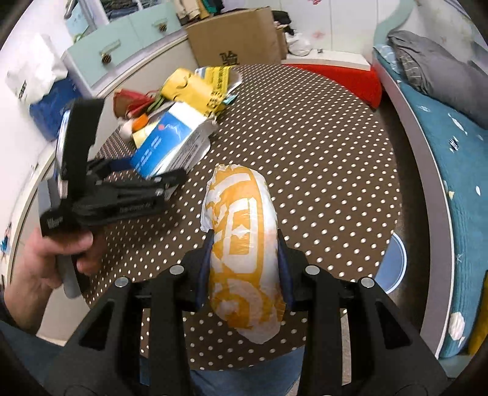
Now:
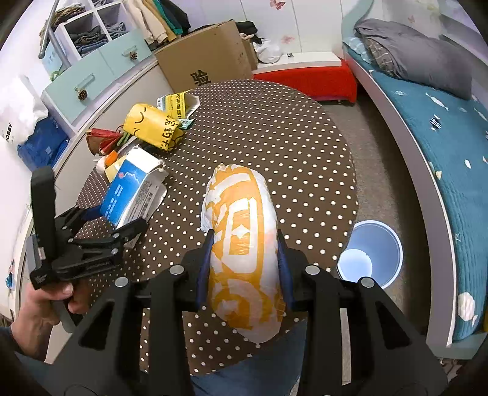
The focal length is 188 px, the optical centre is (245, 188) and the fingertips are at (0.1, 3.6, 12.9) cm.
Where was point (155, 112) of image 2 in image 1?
[200, 80]
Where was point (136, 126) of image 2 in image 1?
[178, 91]
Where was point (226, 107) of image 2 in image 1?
[267, 90]
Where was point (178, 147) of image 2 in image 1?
[218, 121]
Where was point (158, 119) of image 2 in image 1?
[203, 88]
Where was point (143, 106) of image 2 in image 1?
[187, 71]
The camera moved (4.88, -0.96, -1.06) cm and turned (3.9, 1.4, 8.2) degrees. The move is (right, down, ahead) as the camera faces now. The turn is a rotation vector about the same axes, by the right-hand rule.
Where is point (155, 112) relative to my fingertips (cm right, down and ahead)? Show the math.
Same point in image 1: (200, 80)
Lens distortion: too large to triangulate
Depth by eye ≈ 24.0 cm
Right of the camera ≈ -13.4 cm
Down from the camera ≈ -11.2 cm
From the fingertips = (right, down, depth) - fingertips = (-13.4, -11.2, 24.0) - (0.1, 3.6, 12.9) = (-13.5, -14.8, 11.1) cm
If I closed now, would that point be between the fingertips? no
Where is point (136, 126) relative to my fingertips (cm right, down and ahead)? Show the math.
Same point in image 1: (178, 91)
Lens distortion: too large to triangulate
Depth by eye ≈ 23.5 cm
Right of the camera ≈ -16.2 cm
Down from the camera ≈ -9.2 cm
From the fingertips = (right, down, depth) - fingertips = (-16.2, -9.2, 23.5) - (0.1, 3.6, 12.9) = (-16.3, -12.8, 10.6) cm
If I closed now, would that point be between the fingertips? no
